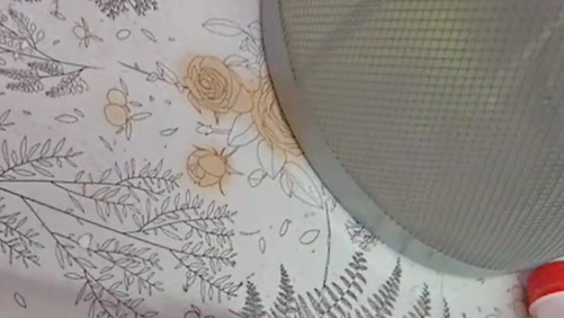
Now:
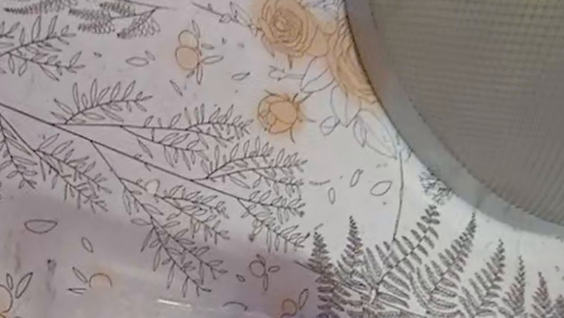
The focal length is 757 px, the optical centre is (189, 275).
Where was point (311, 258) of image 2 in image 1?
[245, 307]
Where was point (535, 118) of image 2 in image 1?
[450, 164]
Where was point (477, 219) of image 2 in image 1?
[402, 264]
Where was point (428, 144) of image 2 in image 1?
[351, 193]
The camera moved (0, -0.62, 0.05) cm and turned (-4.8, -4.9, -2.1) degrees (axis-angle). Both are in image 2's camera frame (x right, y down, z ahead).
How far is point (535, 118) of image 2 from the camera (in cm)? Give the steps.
Match in image 1: (450, 164)
Lens distortion: small, but non-square pixels can throw off triangulation
Depth by eye ≈ 28.7 cm
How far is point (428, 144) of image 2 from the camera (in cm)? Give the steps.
Match in image 1: (351, 193)
Lens distortion: small, but non-square pixels can throw off triangulation
Depth by eye ≈ 33.5 cm
